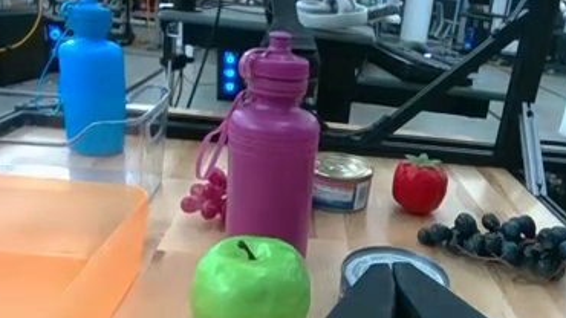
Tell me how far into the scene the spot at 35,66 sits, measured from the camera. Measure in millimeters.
Roughly 4944 mm from the viewpoint.

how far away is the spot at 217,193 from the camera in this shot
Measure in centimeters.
The spot at 217,193 sits about 50.0 cm away.

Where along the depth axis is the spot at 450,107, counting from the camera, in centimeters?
That's 107.2 cm.

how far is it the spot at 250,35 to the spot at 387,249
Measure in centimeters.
Approximately 80.1 cm.

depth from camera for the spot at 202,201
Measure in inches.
I'd say 19.7 in.

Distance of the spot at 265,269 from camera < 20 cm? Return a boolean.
False

